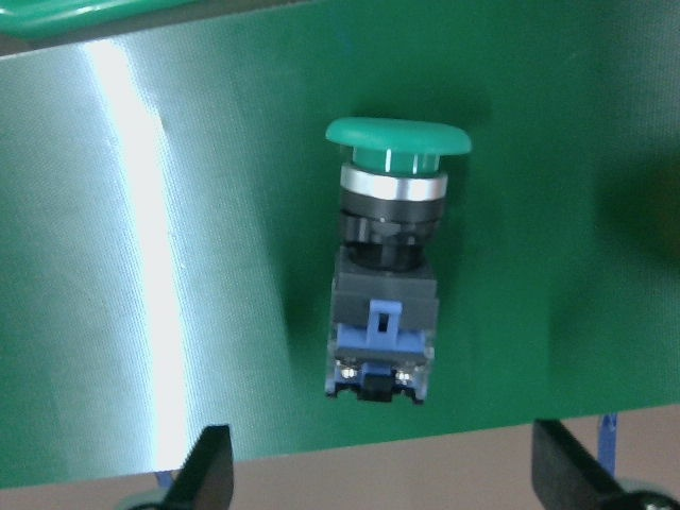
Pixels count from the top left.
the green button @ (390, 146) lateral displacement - Right: 1 mm
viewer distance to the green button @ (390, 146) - 129 mm
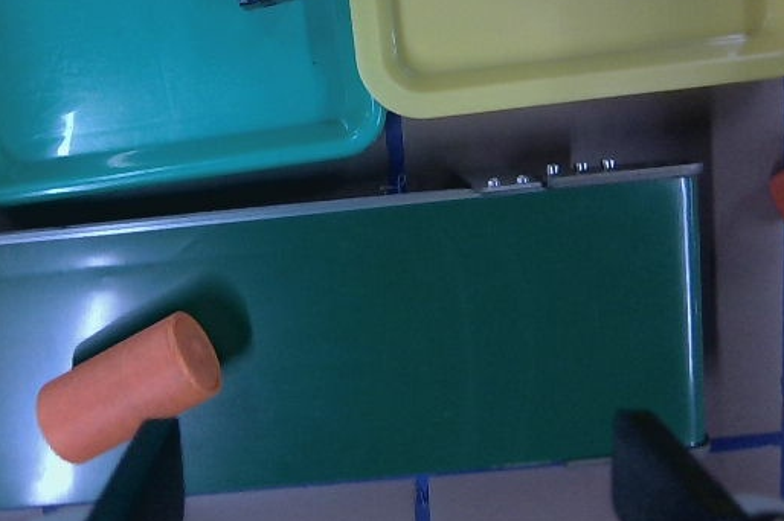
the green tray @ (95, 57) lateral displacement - Left: 160 mm
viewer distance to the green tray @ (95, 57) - 426 mm
